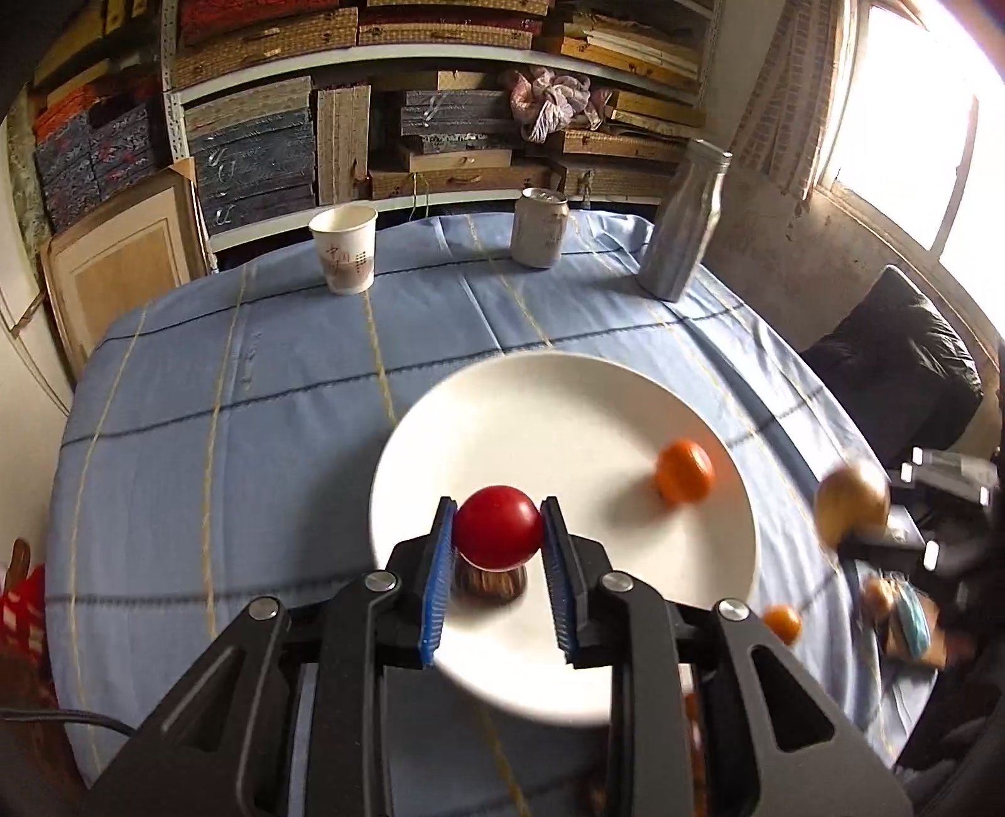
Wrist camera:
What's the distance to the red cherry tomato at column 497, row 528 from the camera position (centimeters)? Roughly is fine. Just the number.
11
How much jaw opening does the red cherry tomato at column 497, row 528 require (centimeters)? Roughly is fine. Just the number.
3
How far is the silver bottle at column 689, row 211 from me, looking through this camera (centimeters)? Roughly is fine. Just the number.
36
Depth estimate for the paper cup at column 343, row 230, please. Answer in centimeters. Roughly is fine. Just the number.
32
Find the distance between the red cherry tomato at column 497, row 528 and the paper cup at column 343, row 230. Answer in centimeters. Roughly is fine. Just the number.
33
